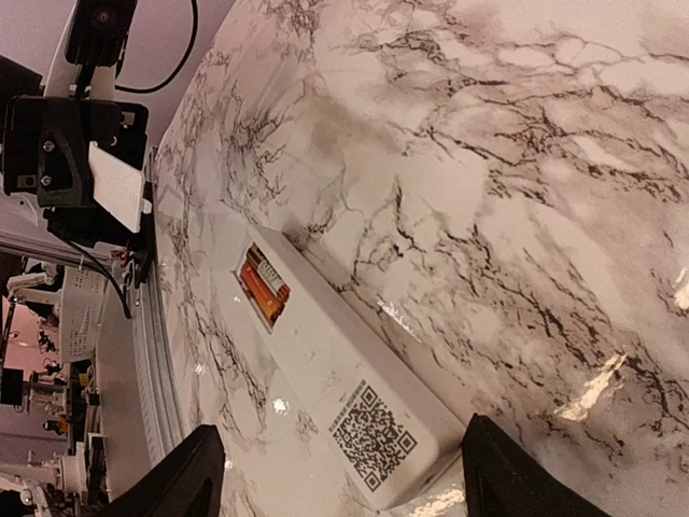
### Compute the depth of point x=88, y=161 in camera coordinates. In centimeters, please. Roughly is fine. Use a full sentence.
The camera is separated from point x=88, y=161 by 15 centimeters.

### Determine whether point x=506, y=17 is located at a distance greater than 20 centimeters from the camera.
No

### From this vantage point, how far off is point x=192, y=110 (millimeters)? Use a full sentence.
The depth of point x=192, y=110 is 453 millimeters.

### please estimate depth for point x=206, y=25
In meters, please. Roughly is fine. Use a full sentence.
From where the picture was taken, point x=206, y=25 is about 0.51 meters away.

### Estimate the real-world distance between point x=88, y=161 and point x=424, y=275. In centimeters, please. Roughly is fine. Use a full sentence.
Point x=88, y=161 and point x=424, y=275 are 16 centimeters apart.

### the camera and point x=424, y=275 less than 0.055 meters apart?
No

